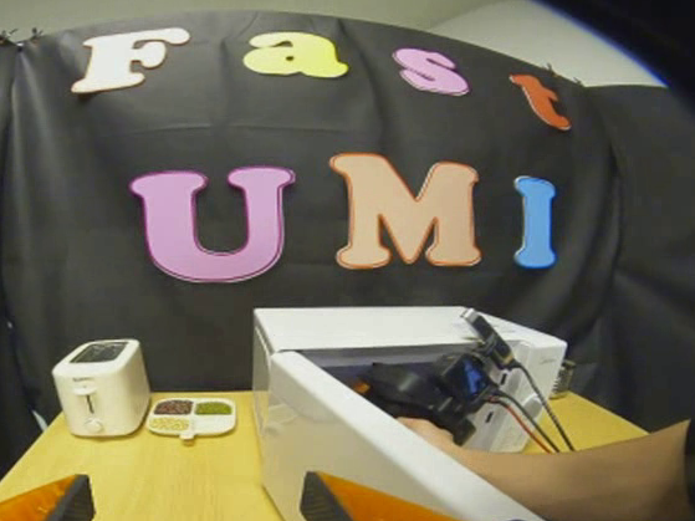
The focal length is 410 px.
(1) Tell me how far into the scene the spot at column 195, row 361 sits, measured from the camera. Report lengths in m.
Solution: About 0.759 meters from the camera.
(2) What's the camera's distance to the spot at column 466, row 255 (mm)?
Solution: About 932 millimeters.
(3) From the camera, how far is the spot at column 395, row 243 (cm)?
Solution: 86.5 centimeters.
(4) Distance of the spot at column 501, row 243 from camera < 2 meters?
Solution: yes
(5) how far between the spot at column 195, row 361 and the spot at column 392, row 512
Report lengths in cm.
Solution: I get 74.8 centimeters.
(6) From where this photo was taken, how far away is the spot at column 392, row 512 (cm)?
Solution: Roughly 10.7 centimeters from the viewpoint.
